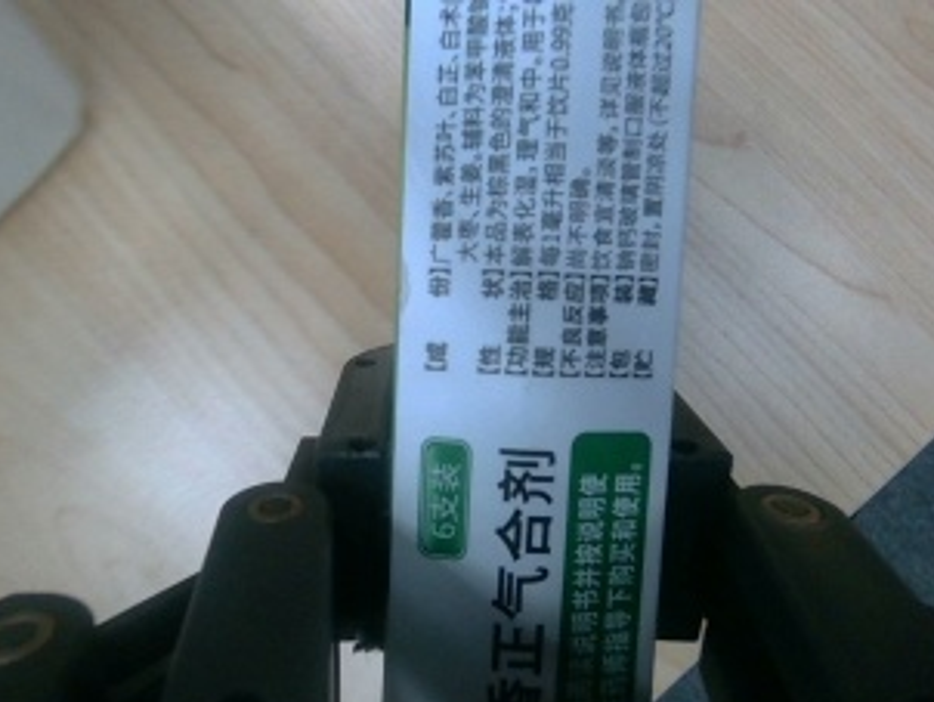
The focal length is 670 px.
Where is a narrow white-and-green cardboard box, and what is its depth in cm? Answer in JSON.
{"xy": [552, 81], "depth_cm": 6.8}
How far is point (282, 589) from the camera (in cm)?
6.2
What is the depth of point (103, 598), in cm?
20.3
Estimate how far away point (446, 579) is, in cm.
7.4
